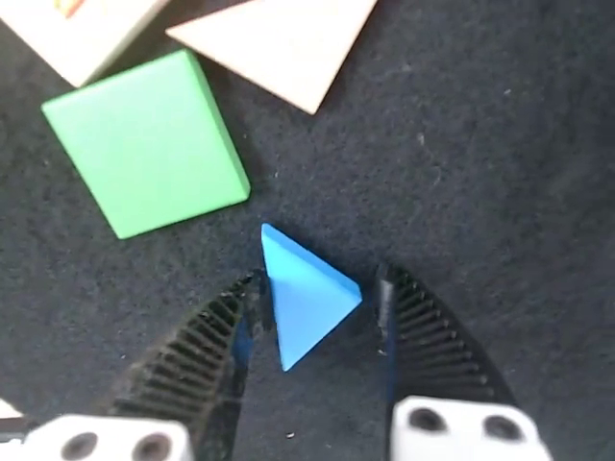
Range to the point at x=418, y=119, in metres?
The camera depth at the point at x=418, y=119 is 0.120 m.
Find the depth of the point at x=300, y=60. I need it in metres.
The range from the camera to the point at x=300, y=60 is 0.101 m.
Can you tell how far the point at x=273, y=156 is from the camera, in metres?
The depth of the point at x=273, y=156 is 0.123 m.
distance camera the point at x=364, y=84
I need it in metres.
From the viewpoint of this photo, the point at x=364, y=84 is 0.116 m away.
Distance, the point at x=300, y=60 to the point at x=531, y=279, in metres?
distance from the point at x=300, y=60 to the point at x=531, y=279 is roughly 0.104 m
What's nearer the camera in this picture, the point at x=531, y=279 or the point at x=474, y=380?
Between the point at x=531, y=279 and the point at x=474, y=380, the one that comes first in depth is the point at x=474, y=380.
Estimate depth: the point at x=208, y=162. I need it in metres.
The point at x=208, y=162 has a depth from the camera of 0.110 m.
